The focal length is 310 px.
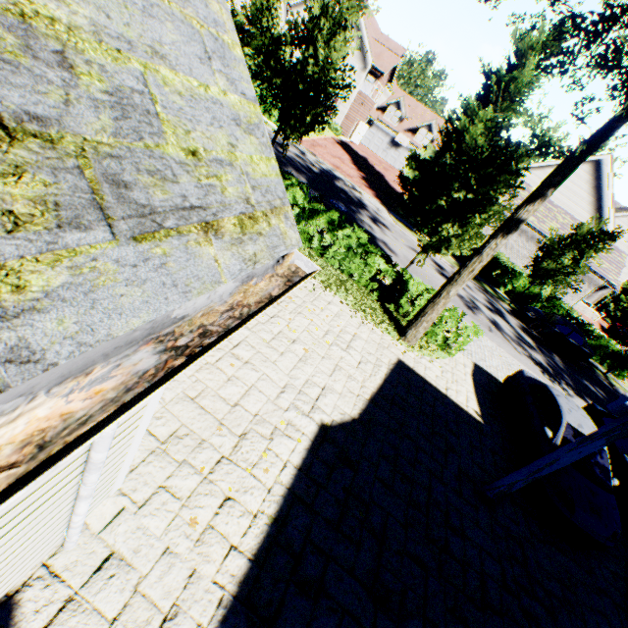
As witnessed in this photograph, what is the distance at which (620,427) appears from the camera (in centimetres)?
519

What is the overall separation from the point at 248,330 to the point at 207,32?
17.5ft

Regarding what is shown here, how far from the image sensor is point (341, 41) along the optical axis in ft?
37.8

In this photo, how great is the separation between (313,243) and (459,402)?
697 centimetres

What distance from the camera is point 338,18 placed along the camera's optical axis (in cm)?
1071

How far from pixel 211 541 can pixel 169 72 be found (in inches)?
174

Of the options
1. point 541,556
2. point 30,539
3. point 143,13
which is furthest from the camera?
point 541,556

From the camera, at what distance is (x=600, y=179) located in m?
28.5

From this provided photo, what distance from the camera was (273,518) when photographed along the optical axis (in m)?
4.20

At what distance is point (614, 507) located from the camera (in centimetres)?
709

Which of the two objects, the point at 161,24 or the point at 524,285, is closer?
the point at 161,24

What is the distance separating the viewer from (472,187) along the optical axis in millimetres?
10922

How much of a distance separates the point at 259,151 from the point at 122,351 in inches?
57.1

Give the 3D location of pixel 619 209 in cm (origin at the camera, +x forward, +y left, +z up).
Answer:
(3812, -3711, 1269)

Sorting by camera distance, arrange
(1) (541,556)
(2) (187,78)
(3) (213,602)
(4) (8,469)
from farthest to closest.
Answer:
(1) (541,556) > (3) (213,602) > (2) (187,78) > (4) (8,469)

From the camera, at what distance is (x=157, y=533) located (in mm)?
3479

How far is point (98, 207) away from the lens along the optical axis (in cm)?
102

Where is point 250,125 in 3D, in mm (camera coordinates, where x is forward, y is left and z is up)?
(1916, 386, 1153)

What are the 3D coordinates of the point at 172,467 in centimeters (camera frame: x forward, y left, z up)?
(402, 182, -197)

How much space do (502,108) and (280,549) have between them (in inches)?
1099

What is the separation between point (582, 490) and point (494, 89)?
2465cm

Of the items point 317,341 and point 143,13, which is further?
point 317,341

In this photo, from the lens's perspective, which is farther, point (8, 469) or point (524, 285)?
point (524, 285)
